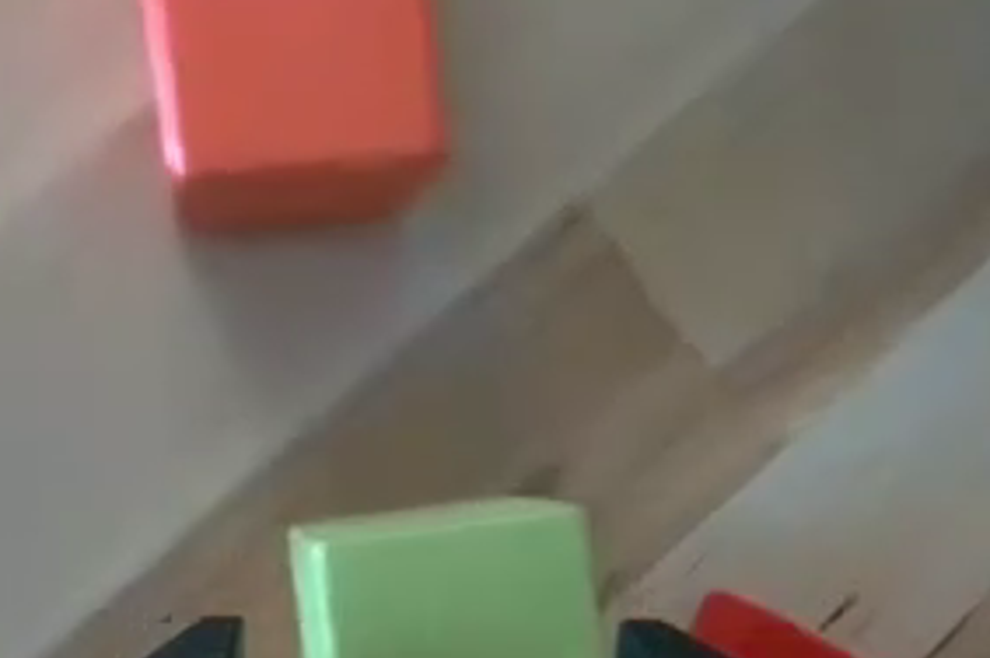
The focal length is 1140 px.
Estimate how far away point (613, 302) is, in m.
0.15
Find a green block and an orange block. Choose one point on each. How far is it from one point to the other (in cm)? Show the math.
Green block: at (446, 652), depth: about 11.4 cm
Orange block: at (278, 15), depth: about 11.1 cm
Offset across the image: about 6.5 cm
Depth offset = 11.4 - 11.1 = 0.3 cm
Total distance = sqrt(offset across the image^2 + depth offset^2) = sqrt(6.5^2 + 0.3^2) = 6.5 cm
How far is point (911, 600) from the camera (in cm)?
15.4
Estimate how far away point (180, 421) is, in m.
0.14
